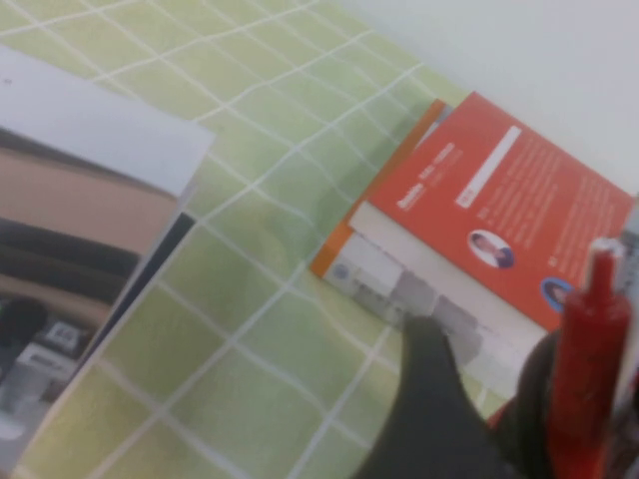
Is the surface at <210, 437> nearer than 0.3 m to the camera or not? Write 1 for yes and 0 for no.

1

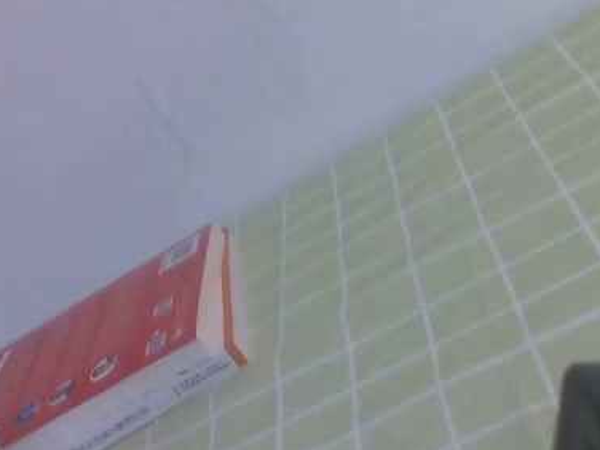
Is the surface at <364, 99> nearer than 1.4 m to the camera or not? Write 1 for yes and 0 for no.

1

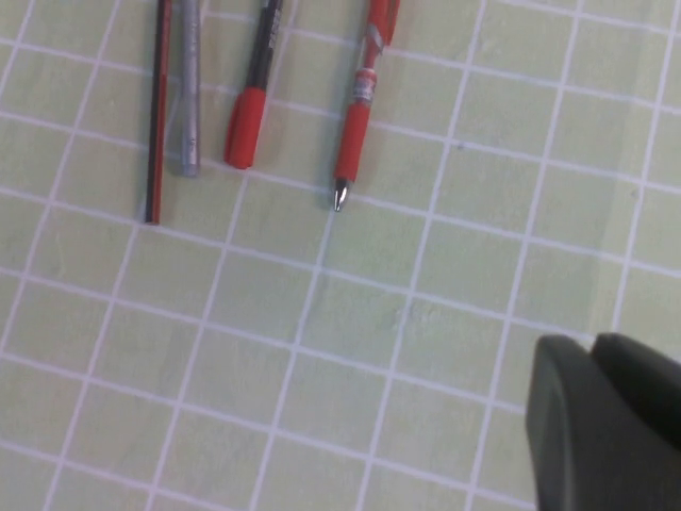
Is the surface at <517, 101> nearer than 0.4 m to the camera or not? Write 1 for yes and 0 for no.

1

